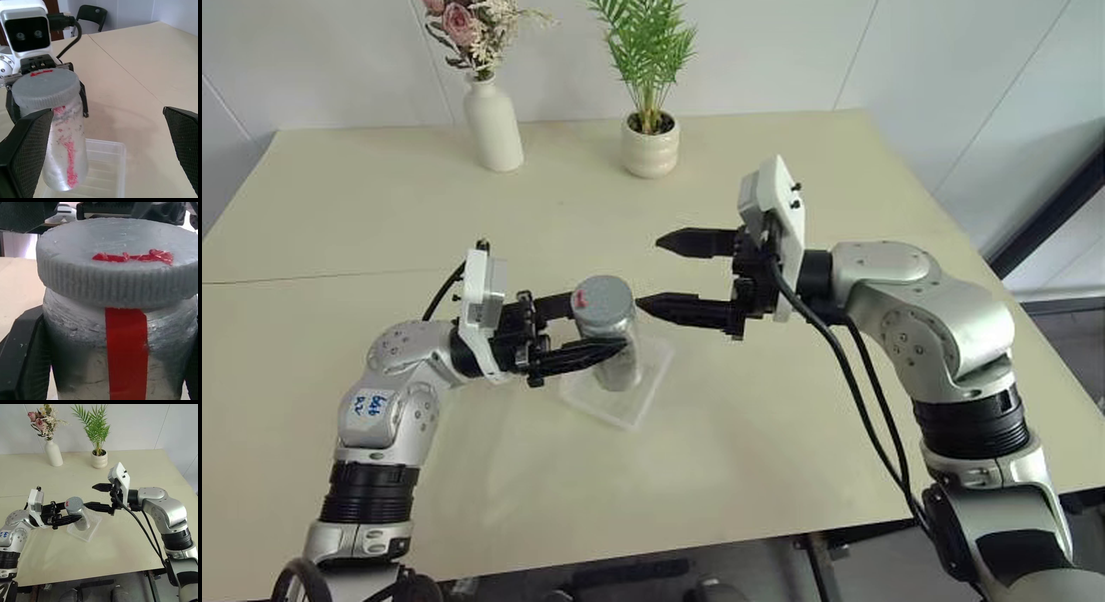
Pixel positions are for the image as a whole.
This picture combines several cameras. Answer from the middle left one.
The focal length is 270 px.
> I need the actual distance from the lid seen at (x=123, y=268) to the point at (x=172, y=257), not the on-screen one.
1.3 centimetres
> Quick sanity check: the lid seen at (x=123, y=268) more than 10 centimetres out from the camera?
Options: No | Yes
No
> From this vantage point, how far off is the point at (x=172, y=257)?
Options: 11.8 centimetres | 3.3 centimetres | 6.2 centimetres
6.2 centimetres
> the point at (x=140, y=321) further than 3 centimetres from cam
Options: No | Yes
Yes
